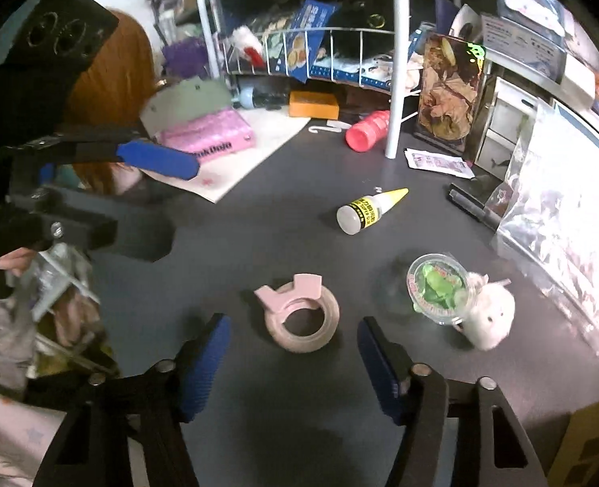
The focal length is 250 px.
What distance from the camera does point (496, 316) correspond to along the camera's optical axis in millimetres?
107

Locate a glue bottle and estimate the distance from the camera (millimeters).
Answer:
(368, 211), 175 millimeters

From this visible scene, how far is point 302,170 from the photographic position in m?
0.246

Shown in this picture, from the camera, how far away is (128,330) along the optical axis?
0.474ft

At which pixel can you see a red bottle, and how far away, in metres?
(368, 131), 0.244 metres

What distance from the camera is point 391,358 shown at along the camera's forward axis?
79 mm

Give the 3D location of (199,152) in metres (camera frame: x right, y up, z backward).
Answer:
(-0.113, 0.105, -0.253)

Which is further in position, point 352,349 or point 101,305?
point 101,305

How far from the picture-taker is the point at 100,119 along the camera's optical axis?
17.1cm

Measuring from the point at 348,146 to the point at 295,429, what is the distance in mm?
279

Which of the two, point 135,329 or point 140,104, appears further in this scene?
point 140,104

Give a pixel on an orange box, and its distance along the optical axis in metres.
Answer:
(313, 104), 0.308 metres

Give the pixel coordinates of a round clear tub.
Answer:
(438, 290)

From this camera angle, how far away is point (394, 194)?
19.4cm

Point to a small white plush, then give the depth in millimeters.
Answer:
(490,316), 109 millimeters

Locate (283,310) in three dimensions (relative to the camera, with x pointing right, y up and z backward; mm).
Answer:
(-9, -38, -138)

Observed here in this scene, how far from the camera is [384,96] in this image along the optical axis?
0.305 m

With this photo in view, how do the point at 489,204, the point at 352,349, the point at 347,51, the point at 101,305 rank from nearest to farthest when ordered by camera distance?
the point at 352,349, the point at 101,305, the point at 489,204, the point at 347,51

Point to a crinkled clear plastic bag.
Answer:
(552, 207)

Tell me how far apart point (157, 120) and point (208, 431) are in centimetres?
39.9

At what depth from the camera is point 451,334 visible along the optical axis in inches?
5.07

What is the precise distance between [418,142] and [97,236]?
34.0cm

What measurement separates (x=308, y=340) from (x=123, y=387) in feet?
0.312
